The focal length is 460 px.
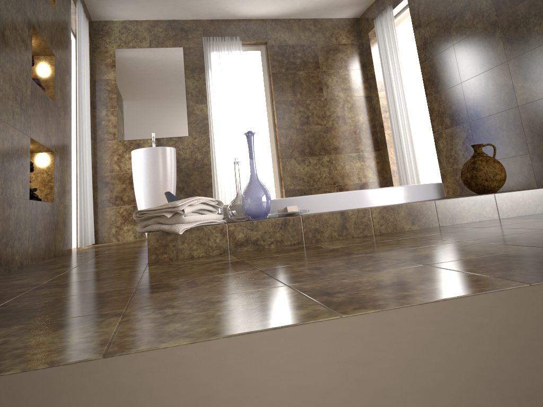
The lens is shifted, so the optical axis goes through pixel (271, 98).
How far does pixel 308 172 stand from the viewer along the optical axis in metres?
5.42

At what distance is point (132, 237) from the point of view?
4835 mm

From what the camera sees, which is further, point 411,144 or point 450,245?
point 411,144

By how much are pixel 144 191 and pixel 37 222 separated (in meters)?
1.88

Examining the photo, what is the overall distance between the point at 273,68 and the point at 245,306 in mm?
4886

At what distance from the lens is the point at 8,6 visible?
7.83ft

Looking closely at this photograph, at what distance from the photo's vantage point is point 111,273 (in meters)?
1.64

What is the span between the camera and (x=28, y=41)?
273 centimetres

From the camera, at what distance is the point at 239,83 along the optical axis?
5.49m

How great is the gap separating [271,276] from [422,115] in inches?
185

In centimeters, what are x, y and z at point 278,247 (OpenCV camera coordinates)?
(3, 64, 197)

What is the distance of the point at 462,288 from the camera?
2.56 ft

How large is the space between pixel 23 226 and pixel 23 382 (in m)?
2.21

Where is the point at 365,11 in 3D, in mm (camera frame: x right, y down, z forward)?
(1203, -1116, 5893)

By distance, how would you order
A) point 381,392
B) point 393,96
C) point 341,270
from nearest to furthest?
point 381,392
point 341,270
point 393,96

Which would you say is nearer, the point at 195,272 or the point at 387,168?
the point at 195,272

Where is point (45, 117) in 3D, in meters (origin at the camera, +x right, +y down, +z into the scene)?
(-1.49, 0.13, 3.03)

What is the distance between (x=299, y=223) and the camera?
2038 mm

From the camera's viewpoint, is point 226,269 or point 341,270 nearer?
point 341,270

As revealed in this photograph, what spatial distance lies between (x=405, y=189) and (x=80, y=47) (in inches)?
126

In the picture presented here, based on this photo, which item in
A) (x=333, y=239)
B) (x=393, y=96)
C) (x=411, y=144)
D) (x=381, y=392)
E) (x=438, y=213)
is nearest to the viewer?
(x=381, y=392)

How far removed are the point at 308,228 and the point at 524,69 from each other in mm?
2274

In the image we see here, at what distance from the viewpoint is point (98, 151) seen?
498 cm
